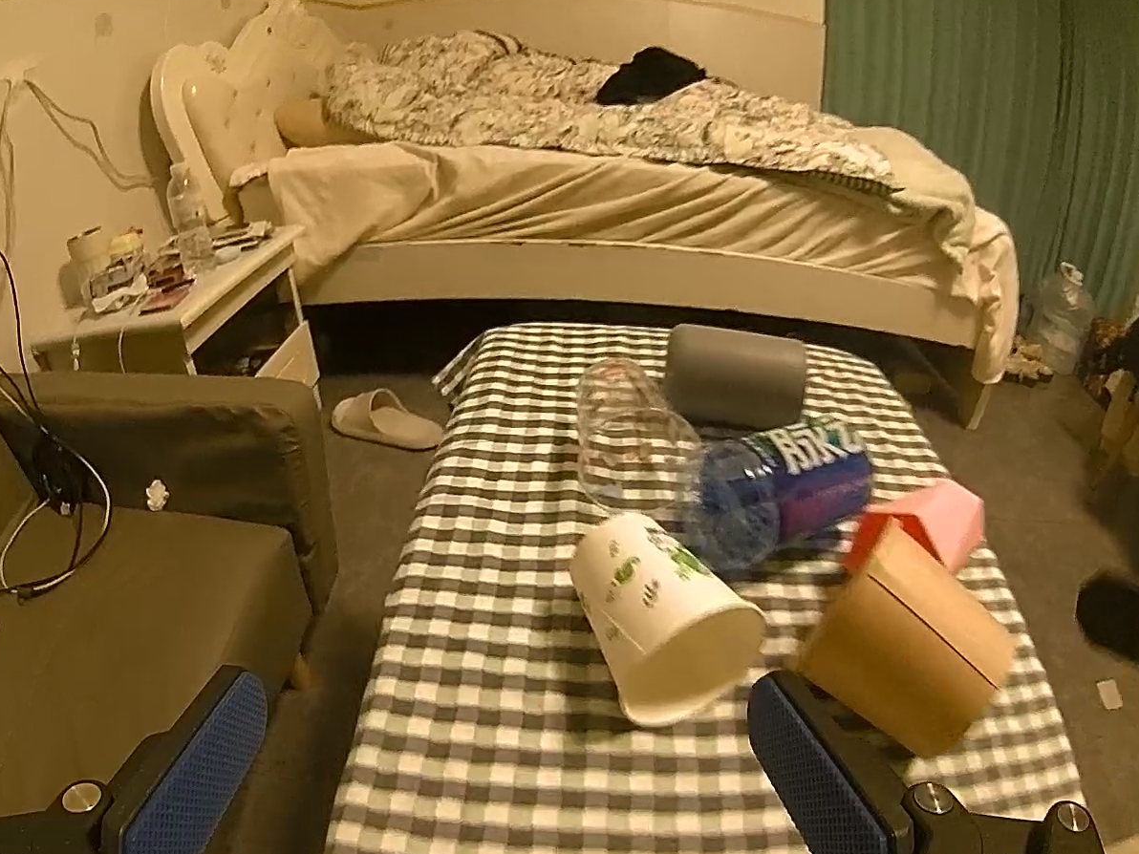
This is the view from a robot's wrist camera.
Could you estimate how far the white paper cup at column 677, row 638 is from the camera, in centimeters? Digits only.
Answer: 21.6
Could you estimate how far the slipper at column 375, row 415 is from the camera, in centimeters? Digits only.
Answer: 129.5
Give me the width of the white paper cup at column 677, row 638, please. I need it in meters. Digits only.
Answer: 0.059
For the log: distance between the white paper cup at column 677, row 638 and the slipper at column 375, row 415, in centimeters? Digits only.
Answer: 116.6
